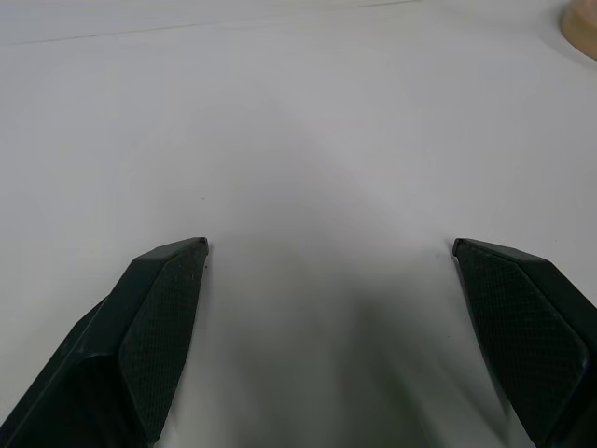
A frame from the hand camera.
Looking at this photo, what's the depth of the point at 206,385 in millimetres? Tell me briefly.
The scene depth at the point at 206,385 is 83 millimeters.
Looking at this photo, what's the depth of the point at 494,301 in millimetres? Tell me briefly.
The scene depth at the point at 494,301 is 78 millimeters.
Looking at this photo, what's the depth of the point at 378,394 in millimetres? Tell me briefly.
The scene depth at the point at 378,394 is 83 millimeters.
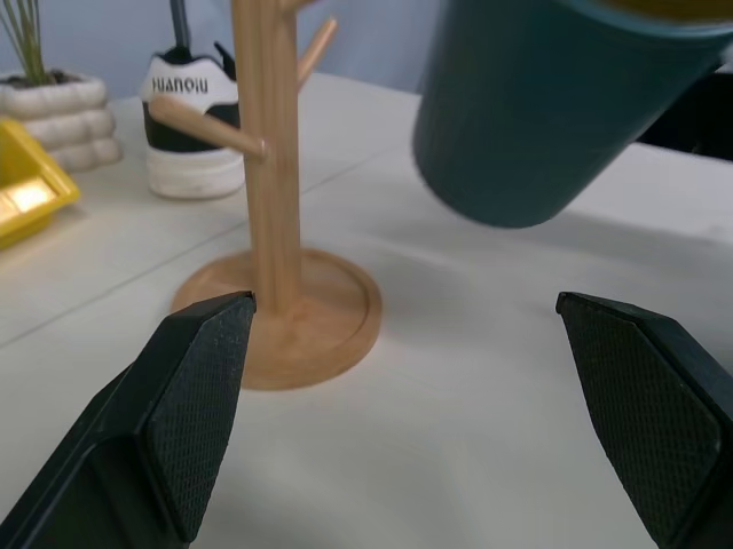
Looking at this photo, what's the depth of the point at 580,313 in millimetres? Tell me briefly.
The scene depth at the point at 580,313 is 95 millimeters.
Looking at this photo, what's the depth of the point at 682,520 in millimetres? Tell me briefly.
The scene depth at the point at 682,520 is 62 millimeters.
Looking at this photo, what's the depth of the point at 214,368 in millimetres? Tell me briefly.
The scene depth at the point at 214,368 is 77 millimeters.
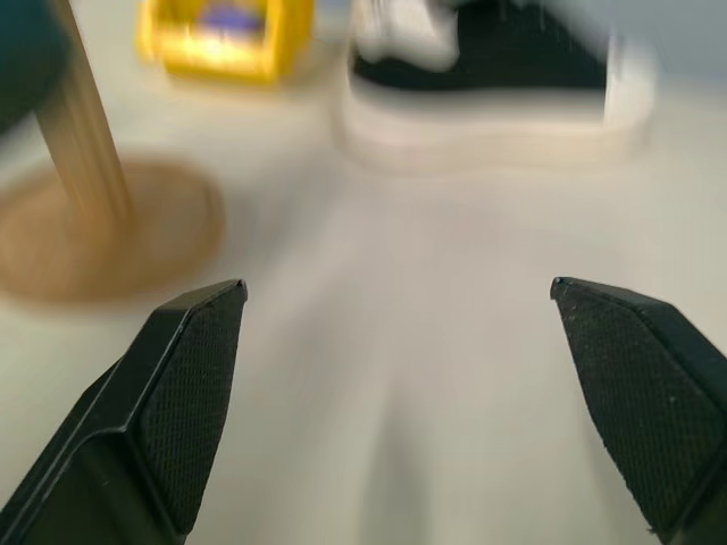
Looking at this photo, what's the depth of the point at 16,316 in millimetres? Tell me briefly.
The scene depth at the point at 16,316 is 203 millimeters.
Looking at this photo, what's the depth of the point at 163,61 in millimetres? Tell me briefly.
The scene depth at the point at 163,61 is 371 millimeters.
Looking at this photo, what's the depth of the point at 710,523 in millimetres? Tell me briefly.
The scene depth at the point at 710,523 is 63 millimeters.
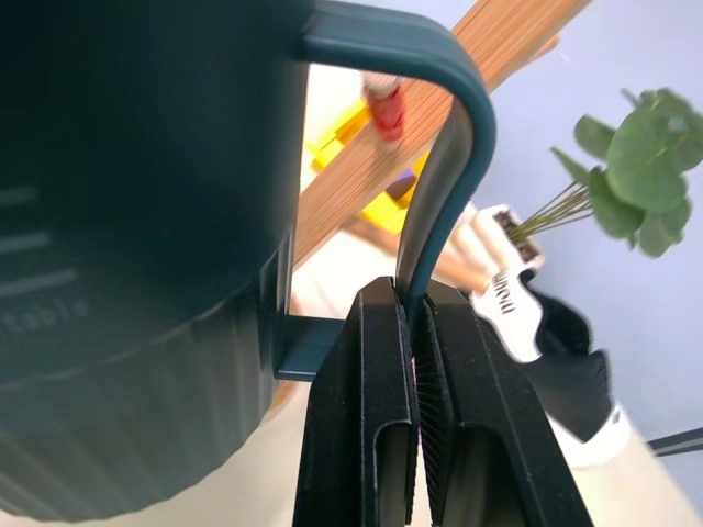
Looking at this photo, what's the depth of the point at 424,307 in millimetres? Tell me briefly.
The scene depth at the point at 424,307 is 78 millimeters.
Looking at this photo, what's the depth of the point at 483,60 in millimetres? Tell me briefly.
The scene depth at the point at 483,60 is 140 millimeters.
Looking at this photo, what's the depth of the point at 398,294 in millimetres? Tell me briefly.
The scene depth at the point at 398,294 is 83 millimeters.
